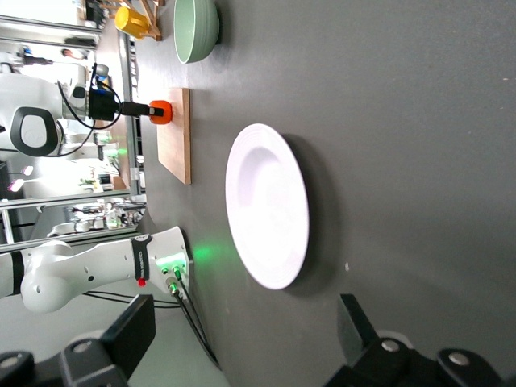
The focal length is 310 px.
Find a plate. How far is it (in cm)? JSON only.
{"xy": [268, 205], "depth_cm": 45.1}
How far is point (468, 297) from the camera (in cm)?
22.7
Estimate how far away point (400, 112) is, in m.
0.258
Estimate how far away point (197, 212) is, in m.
0.776
